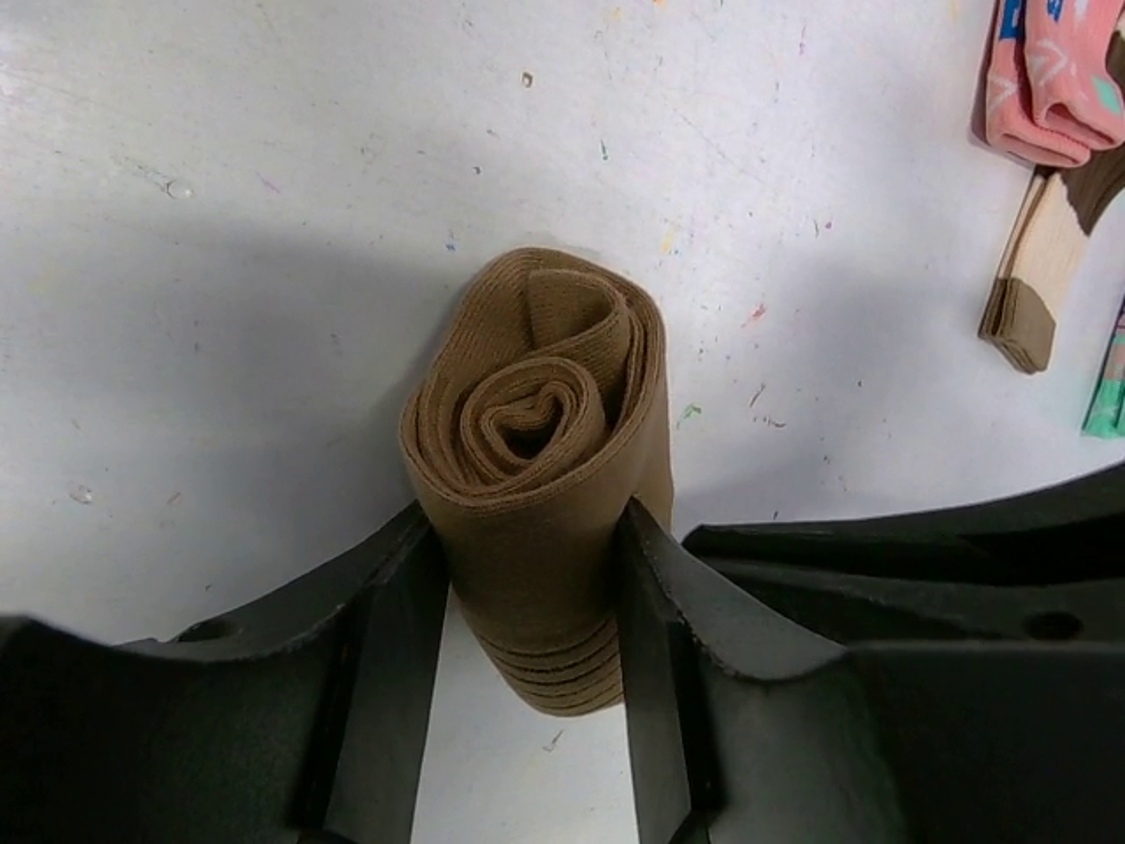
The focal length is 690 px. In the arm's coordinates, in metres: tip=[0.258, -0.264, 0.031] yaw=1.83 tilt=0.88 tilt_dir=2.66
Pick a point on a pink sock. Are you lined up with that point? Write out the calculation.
Pink sock: at (1076, 95)
Going straight down, the gripper lands at: (532, 508)
Error right in the picture ≈ 0.236 m
Error up in the picture ≈ 0.109 m
Picture right, in the arm's axes = (cos(yaw), sin(yaw)) = (cos(1.83), sin(1.83)) = (-0.256, 0.967)
Picture up, in the arm's axes = (-sin(yaw), cos(yaw)) = (-0.967, -0.256)
Move = error right × picture right + error up × picture up = 0.236 × (-0.256, 0.967) + 0.109 × (-0.967, -0.256) = (-0.166, 0.200) m
Goal = tip + move = (0.258, -0.264) + (-0.166, 0.200) = (0.092, -0.064) m
Distance to move = √((-0.166)² + 0.200²) = 0.260 m
Lined up (within 0.02 m)? 0.260 ≥ 0.02, so no
